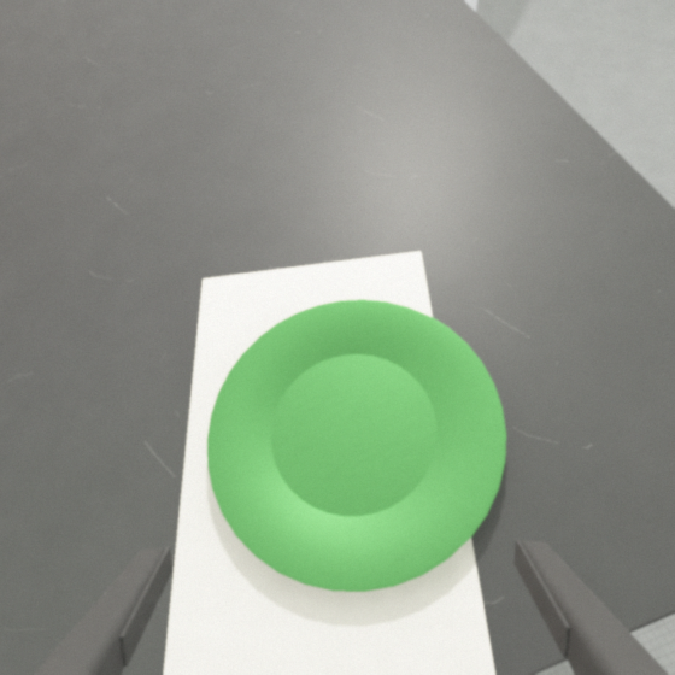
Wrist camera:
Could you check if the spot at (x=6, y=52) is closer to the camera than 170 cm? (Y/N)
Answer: Y
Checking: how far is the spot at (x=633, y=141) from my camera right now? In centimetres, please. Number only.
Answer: 168.0
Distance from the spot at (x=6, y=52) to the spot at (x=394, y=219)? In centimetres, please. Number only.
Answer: 72.4
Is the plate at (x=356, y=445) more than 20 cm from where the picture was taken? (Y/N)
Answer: Y
